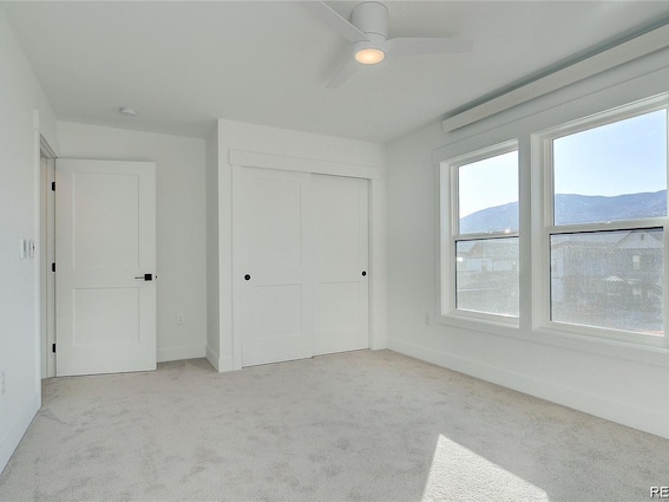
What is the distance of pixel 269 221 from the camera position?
13.9 feet

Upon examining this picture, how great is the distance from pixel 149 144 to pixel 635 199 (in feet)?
14.2

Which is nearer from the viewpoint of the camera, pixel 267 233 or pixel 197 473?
pixel 197 473

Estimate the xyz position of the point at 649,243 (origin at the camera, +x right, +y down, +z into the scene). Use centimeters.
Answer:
(197, -4, 247)

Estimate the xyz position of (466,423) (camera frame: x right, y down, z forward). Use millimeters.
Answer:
(849, 1104, 2582)

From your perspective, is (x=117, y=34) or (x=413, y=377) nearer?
(x=117, y=34)

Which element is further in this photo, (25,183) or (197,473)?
(25,183)

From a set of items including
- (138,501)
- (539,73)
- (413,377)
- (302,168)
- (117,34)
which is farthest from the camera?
(302,168)

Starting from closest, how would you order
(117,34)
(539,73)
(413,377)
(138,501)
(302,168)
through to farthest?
(138,501), (117,34), (539,73), (413,377), (302,168)

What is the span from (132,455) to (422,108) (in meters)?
3.35

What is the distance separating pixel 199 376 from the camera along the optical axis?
377cm

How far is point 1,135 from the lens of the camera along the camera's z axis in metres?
2.25

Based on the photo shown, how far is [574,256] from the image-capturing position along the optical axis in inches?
114

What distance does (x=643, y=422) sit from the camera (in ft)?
7.89

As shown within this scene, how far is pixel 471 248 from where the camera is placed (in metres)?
3.80

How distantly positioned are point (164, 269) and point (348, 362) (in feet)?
7.16

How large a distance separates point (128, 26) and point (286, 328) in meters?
2.91

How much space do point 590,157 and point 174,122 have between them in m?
3.60

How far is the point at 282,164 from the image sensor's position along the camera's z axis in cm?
421

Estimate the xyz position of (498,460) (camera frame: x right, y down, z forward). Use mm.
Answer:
(868, 1103, 2122)

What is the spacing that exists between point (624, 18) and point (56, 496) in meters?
3.82

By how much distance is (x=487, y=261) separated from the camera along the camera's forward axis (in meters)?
3.62

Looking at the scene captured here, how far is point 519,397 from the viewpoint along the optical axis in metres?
3.03
